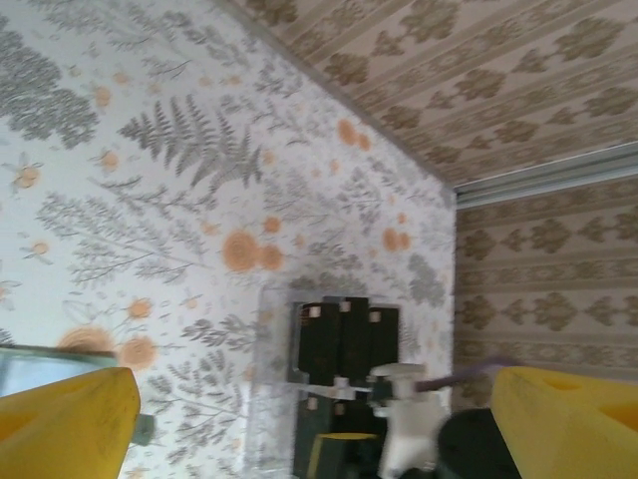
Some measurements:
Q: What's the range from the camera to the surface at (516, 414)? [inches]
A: I'd say 3.5 in.
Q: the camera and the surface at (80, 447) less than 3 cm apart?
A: no
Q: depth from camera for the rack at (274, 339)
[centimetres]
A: 43.9 cm.
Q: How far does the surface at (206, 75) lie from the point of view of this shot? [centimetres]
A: Approximately 42.3 cm.
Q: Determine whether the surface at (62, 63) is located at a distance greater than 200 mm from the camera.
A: yes
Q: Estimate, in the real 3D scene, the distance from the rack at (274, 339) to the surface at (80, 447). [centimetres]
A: It comes to 37.8 cm.
